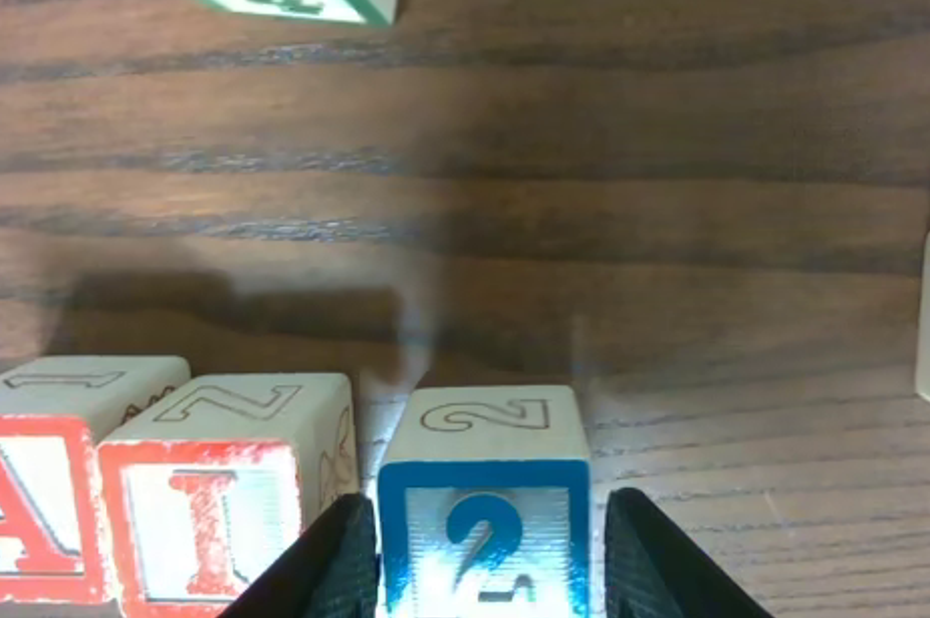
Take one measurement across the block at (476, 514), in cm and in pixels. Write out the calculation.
True span: about 2.8 cm
Endpoints: (380, 514), (589, 514)
Span in the image = 589 - 380 = 209 px
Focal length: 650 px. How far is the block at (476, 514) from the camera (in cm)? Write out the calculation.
Distance from the camera = focal length * true span / span in the image = 650 * 2.8 / 209 = 8.7 cm
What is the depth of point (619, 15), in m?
0.105
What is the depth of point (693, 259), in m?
0.113
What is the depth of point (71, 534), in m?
0.095
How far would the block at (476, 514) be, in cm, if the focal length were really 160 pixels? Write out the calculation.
Distance from the camera = focal length * true span / span in the image = 160 * 2.8 / 209 = 2.1 cm
